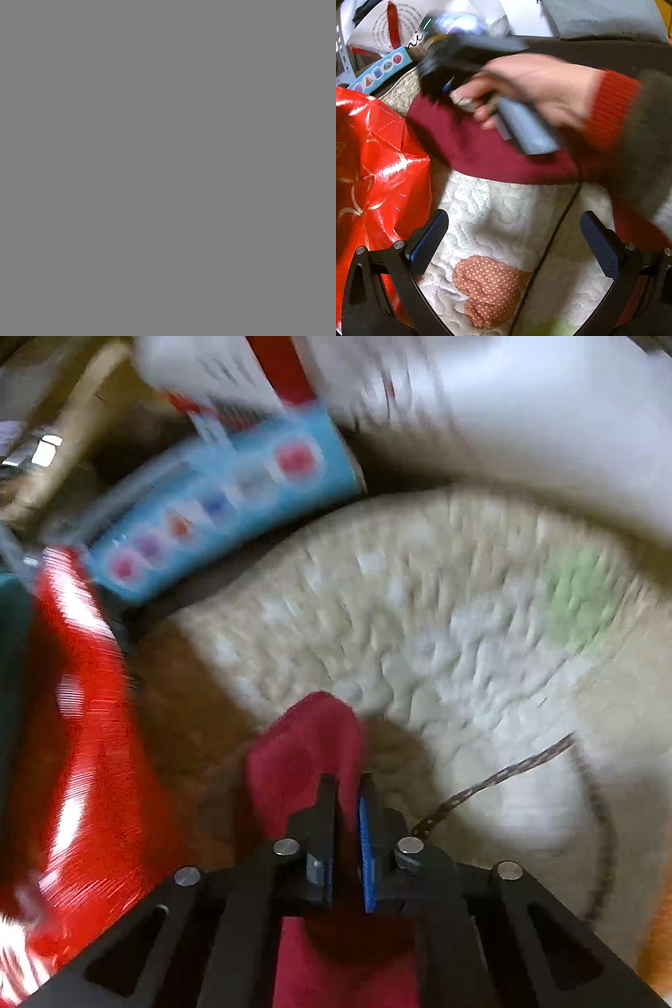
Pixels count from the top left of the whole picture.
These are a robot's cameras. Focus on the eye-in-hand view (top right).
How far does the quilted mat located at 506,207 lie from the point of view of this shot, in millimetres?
197 mm
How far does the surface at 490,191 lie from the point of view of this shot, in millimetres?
207 mm
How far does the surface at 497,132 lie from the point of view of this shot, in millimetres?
244 mm
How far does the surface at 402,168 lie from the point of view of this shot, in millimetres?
162 mm
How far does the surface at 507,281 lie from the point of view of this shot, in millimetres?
146 mm
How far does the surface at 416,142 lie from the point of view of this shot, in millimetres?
175 mm
